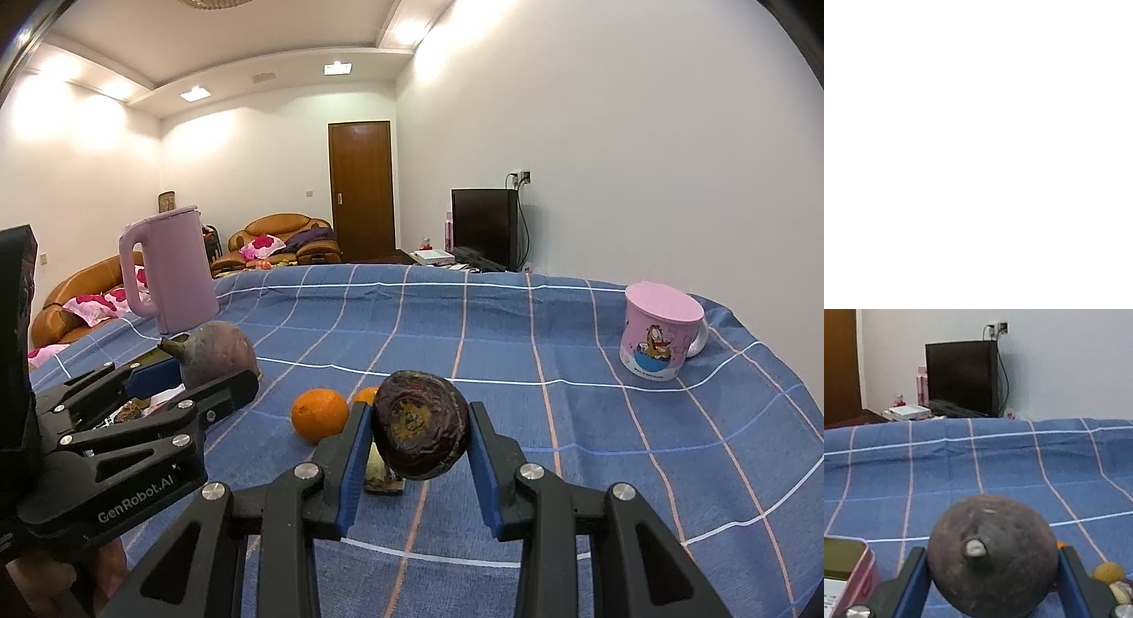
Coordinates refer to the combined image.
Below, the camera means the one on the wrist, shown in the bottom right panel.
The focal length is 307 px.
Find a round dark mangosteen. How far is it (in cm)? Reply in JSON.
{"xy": [994, 565], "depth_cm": 9.3}
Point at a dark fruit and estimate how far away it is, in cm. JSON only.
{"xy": [1127, 593], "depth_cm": 17.7}
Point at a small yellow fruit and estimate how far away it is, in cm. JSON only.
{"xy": [1108, 572], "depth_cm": 21.1}
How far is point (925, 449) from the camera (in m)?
0.41
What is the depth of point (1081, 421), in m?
0.47
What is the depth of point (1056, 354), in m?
1.39
